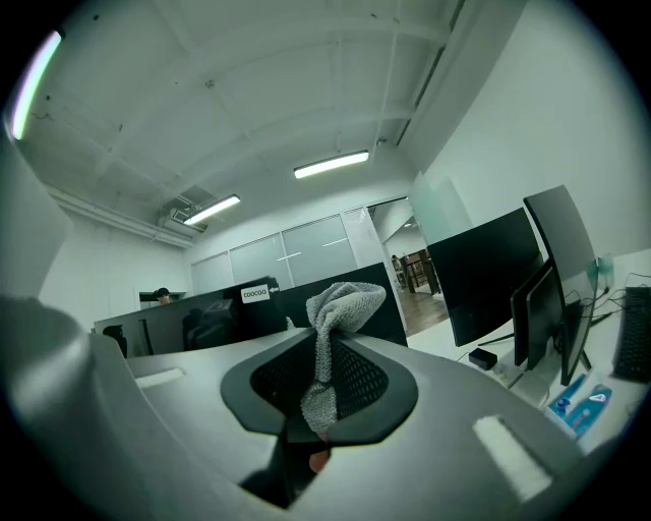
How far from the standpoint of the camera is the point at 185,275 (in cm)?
282.3

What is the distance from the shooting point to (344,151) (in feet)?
9.342

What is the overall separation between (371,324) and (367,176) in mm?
3093

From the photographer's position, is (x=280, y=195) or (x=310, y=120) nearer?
(x=310, y=120)

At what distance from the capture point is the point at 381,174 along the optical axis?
284.7 centimetres

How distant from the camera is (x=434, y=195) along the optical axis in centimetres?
194.8

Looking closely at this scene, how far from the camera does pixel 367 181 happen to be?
284.2 centimetres

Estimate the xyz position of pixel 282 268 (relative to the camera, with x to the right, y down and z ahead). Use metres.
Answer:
(-0.792, 0.240, 2.680)

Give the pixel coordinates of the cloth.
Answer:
(344, 302)

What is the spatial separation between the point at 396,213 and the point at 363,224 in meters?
0.712

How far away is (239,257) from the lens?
9.141 ft

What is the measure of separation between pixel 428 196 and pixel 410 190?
48.6 centimetres

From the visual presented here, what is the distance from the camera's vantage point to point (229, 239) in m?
2.871

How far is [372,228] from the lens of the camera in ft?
8.772

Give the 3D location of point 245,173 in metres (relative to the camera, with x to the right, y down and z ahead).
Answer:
(-1.626, -1.633, 2.675)

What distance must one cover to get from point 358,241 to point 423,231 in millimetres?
1226
